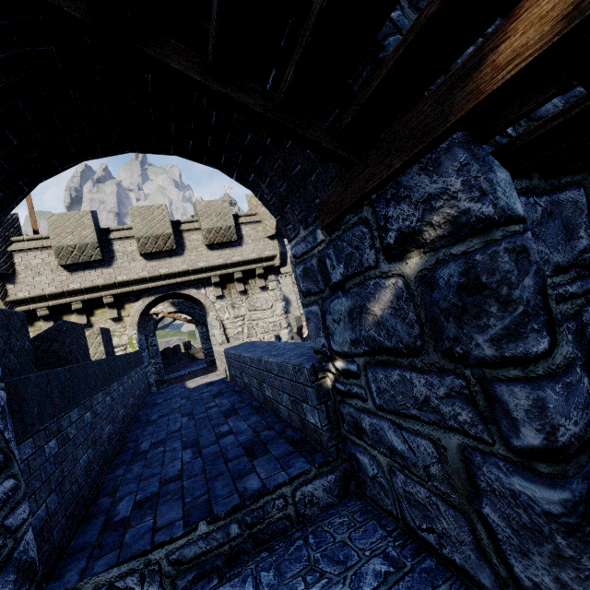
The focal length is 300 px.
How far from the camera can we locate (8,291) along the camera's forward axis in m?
9.91

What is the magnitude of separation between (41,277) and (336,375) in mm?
11857

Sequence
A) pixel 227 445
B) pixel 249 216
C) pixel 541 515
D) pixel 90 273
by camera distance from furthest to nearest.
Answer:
pixel 249 216
pixel 90 273
pixel 227 445
pixel 541 515

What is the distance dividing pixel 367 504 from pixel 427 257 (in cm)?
271

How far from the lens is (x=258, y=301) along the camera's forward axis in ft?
44.2

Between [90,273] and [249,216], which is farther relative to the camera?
[249,216]

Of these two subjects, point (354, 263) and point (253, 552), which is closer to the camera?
point (354, 263)

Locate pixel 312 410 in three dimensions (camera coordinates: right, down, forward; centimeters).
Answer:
(20, 135, 343)

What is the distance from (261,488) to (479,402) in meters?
2.39

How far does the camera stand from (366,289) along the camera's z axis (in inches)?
91.0

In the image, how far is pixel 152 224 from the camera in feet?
37.3

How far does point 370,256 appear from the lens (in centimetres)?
219

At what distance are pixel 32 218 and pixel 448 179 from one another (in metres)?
14.7

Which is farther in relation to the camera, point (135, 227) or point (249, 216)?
point (249, 216)

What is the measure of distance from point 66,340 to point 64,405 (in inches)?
124

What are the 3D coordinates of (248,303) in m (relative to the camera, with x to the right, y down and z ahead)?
(-2.10, 0.39, 13.29)

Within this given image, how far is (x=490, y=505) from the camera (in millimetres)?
1686

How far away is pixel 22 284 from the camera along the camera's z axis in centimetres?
1008

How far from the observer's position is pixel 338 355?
2.95 meters

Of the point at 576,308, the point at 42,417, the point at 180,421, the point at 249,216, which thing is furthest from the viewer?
the point at 249,216

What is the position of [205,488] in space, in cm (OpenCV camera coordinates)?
(-99, 214, 327)

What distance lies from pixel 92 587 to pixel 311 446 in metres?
2.27

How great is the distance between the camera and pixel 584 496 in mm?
1382
